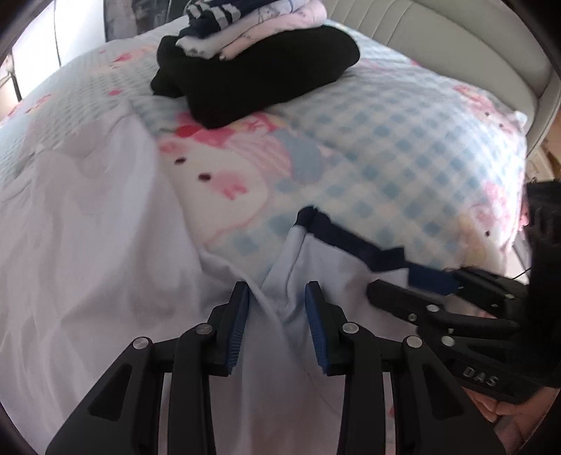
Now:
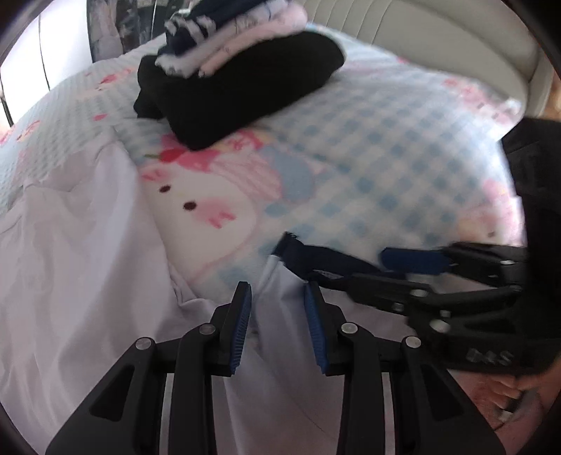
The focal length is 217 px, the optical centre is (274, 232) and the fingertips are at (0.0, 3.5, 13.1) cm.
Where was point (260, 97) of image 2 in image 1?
[276, 84]
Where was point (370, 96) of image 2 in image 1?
[381, 93]
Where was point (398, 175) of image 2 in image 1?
[402, 167]
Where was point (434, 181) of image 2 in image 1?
[437, 176]
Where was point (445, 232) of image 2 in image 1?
[444, 225]
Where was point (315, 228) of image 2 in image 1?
[323, 206]
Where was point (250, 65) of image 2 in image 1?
[269, 53]
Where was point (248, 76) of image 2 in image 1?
[267, 63]
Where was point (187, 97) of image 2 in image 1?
[206, 78]
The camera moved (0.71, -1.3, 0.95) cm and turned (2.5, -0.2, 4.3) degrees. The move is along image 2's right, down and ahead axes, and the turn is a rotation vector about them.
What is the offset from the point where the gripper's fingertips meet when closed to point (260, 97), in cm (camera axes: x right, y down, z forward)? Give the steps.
Same point in image 1: (276, 84)
Lens distortion: too large to triangulate
Depth by eye ~ 22.6 cm
Right of the camera ~ -1.7 cm
Down from the camera ~ -16.5 cm
From the fingertips = (right, down, depth) - fingertips = (-1.7, -16.5, 22.6) - (0.0, 3.5, 13.1) = (-1.7, -20.0, 9.5) cm
If I closed now, would that point be between the fingertips? no
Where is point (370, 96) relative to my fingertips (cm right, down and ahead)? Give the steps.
Same point in image 1: (381, 93)
Lens distortion: too large to triangulate
Depth by eye ~ 22.0 cm
Right of the camera ~ 12.4 cm
Down from the camera ~ -17.7 cm
From the fingertips = (right, down, depth) - fingertips = (12.4, -17.7, 22.0) - (0.0, 3.5, 13.1) = (12.4, -21.2, 8.9) cm
If I closed now, would that point be between the fingertips? no
